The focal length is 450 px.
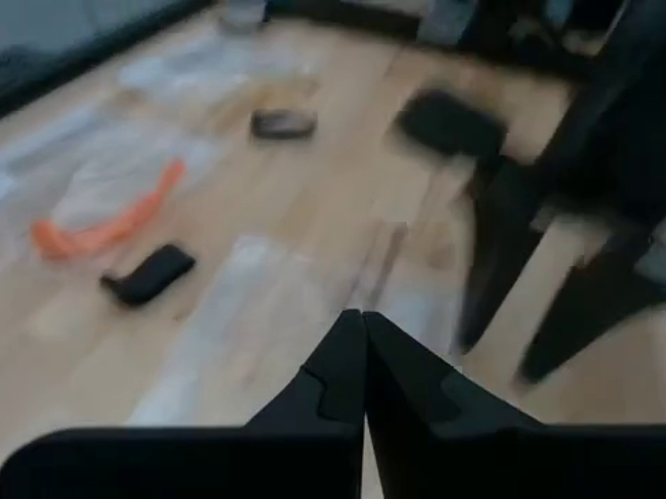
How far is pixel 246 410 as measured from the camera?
22.5 centimetres

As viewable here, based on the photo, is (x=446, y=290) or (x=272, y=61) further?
(x=272, y=61)

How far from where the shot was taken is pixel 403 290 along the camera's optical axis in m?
0.29

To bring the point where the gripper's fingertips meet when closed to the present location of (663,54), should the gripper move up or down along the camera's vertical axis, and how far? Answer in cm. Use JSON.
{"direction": "up", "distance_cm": 8.9}

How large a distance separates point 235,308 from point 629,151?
20.9 cm

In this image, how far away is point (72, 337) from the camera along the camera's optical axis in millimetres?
243

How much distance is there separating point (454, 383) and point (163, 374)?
203 millimetres

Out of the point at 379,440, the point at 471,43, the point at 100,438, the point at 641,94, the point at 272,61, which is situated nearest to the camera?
the point at 100,438

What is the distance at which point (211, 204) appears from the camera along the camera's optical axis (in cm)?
32.8

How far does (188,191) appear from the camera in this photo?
13.17 inches

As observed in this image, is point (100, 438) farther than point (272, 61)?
No

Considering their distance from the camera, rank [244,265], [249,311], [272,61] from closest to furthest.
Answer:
[249,311], [244,265], [272,61]

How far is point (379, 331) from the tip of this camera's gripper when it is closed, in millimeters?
20

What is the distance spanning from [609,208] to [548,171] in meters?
0.03

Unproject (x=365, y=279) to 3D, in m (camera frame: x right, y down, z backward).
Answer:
(0.021, 0.019, -0.293)

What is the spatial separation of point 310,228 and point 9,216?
0.21 m

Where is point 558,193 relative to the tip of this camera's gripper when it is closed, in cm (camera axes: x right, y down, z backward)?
(8.4, -4.3, -7.5)

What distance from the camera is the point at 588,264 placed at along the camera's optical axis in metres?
0.20

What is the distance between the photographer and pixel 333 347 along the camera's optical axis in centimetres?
8.2

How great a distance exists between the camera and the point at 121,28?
1.603 feet

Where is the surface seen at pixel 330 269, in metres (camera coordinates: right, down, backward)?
(-0.002, 0.013, -0.296)

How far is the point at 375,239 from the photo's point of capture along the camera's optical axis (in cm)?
32.0

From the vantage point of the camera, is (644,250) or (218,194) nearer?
(644,250)

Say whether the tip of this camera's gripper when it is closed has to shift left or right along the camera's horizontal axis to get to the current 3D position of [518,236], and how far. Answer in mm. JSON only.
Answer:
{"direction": "right", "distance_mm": 71}

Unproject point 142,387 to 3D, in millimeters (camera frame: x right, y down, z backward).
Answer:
(-99, 71, -228)

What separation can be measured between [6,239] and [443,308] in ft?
0.94

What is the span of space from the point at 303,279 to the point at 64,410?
0.15 meters
